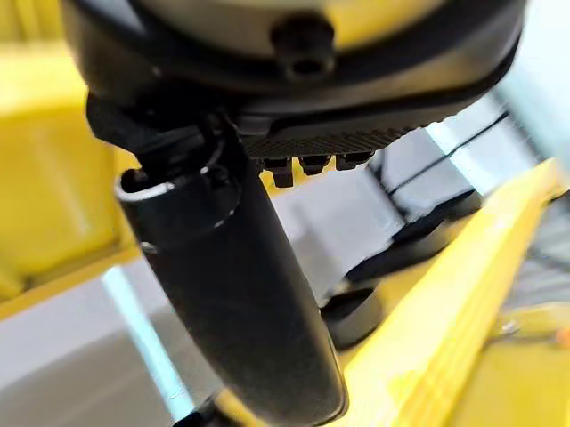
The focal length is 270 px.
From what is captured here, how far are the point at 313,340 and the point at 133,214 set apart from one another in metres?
0.055

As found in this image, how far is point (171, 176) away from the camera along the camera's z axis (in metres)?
0.055

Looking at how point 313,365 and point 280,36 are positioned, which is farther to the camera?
point 313,365

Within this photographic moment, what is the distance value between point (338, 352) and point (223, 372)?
0.331 metres

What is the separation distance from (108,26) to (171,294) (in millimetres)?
51

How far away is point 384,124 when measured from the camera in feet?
0.212

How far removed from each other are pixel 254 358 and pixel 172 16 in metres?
0.072

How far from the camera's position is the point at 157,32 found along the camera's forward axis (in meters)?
0.043

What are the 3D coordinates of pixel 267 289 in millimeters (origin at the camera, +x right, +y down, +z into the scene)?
(-4, 15, 62)

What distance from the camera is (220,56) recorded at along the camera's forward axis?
0.153 ft

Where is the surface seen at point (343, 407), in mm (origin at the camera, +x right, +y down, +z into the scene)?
(20, 65, 95)

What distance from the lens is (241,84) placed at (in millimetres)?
50

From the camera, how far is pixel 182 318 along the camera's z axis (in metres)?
0.065

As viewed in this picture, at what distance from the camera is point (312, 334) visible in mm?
73

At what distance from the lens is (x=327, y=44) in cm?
4.4

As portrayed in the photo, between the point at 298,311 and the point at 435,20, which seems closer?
the point at 435,20

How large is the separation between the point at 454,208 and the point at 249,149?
0.682 meters

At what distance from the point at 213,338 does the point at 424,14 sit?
0.076m

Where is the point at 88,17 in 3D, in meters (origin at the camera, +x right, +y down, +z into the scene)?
(-0.031, -0.033, 0.042)

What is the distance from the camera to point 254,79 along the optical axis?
1.95 inches

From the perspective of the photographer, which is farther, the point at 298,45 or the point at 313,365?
the point at 313,365
